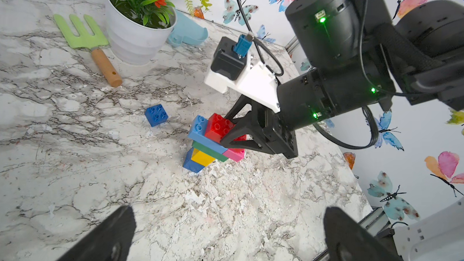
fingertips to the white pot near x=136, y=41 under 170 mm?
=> no
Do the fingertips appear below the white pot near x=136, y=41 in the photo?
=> yes
